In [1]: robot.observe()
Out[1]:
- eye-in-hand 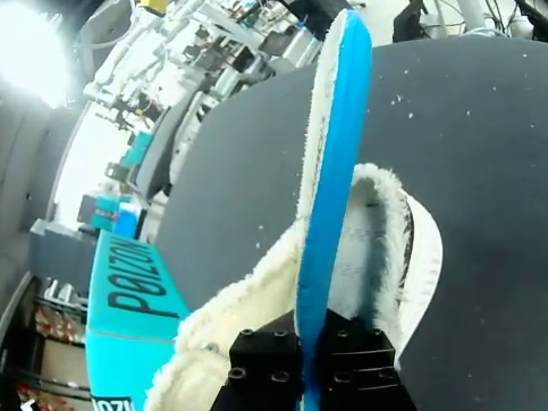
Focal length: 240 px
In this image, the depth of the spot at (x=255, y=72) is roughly 7 ft.
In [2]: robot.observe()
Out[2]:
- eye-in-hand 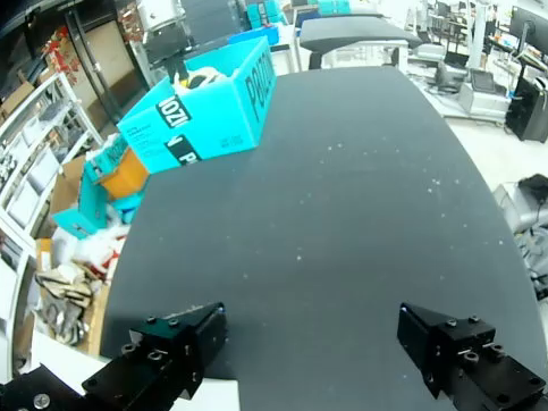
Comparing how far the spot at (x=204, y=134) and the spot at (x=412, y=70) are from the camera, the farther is the spot at (x=412, y=70).
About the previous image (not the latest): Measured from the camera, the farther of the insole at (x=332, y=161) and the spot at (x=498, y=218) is the spot at (x=498, y=218).
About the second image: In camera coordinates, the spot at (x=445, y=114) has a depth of 5 ft.
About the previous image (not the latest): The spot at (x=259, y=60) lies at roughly 7 ft from the camera.
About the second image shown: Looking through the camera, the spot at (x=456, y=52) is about 5 ft away.
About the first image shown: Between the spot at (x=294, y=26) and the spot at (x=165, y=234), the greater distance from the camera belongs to the spot at (x=294, y=26).
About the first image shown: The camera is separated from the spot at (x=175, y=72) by 11 ft.
